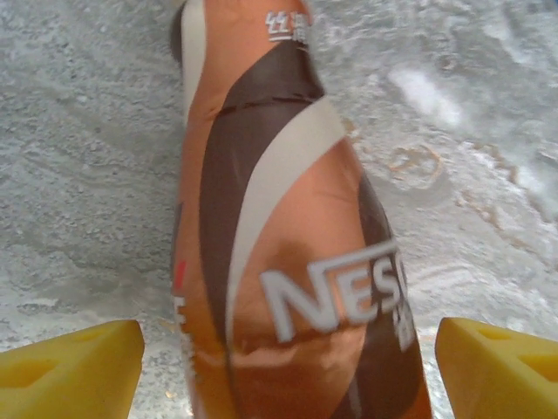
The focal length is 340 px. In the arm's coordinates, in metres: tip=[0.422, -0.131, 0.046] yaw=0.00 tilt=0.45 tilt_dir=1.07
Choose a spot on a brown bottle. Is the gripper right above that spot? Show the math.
Brown bottle: at (295, 319)
Going straight down, the gripper lands at: (287, 338)
Gap right in the picture ≈ -0.005 m, after correcting for the viewing angle (in raw pixels, the point is right of the landing spot)
Gap up in the picture ≈ 0.016 m
Picture right, in the arm's axes = (cos(yaw), sin(yaw)) = (cos(0.00), sin(0.00)) = (1.000, 0.000)
Picture up, in the arm's axes = (-sin(yaw), cos(yaw)) = (0.000, 1.000)
Move = gap right × picture right + gap up × picture up = -0.005 × (1.000, 0.000) + 0.016 × (0.000, 1.000) = (-0.005, 0.016) m
Goal = tip + move = (0.422, -0.131) + (-0.005, 0.016) = (0.417, -0.115) m
Distance to move = √((-0.005)² + 0.016²) = 0.017 m
Lined up (within 0.02 m)? 0.017 < 0.02, so yes
